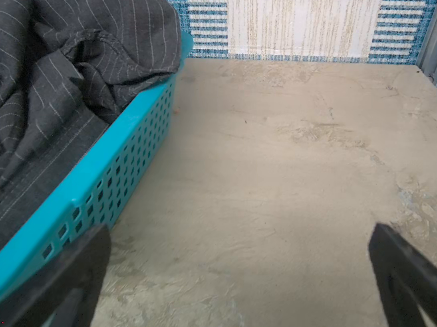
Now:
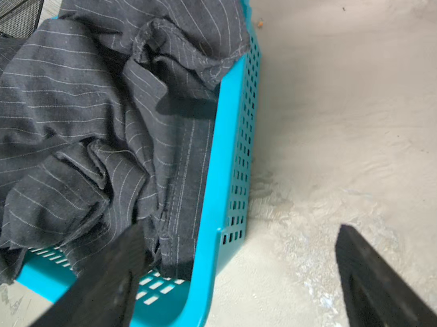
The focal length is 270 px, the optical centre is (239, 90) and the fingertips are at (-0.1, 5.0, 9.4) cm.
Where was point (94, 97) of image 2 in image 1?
out of view
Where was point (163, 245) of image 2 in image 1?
out of view
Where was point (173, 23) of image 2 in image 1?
[117, 39]
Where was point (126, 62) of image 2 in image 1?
[47, 54]
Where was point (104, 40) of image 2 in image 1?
[40, 27]
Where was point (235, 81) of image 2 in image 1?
[146, 102]
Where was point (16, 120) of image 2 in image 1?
out of view
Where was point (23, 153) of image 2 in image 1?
out of view
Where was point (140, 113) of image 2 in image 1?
[28, 100]
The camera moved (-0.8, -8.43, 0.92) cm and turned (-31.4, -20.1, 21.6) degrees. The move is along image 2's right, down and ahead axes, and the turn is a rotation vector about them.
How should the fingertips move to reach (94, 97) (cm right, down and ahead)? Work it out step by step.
Same point in image 1: out of view, so can't triangulate
Depth by eye: about 21.5 cm
Right of the camera = (x - centre x) * depth / focal length = (94 - 239) * 21.5 / 270 = -11.5 cm
Down from the camera = (y - centre y) * depth / focal length = (97 - 90) * 21.5 / 270 = 0.6 cm
From the fingertips = (right, down, depth) - fingertips = (-11.5, 0.6, 21.5) - (-0.1, 5.0, 9.4) = (-11.4, -4.4, 12.1) cm
Between the fingers? no
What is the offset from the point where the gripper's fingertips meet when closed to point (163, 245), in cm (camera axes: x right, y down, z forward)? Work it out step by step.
Same point in image 1: out of view, so can't triangulate
Depth by eye: about 18.5 cm
Right of the camera: about -5.2 cm
Down from the camera: about 9.9 cm
From the fingertips = (right, down, depth) - fingertips = (-5.2, 9.9, 18.5) - (-0.1, 5.0, 9.4) = (-5.1, 4.9, 9.1) cm
Between the fingers? no
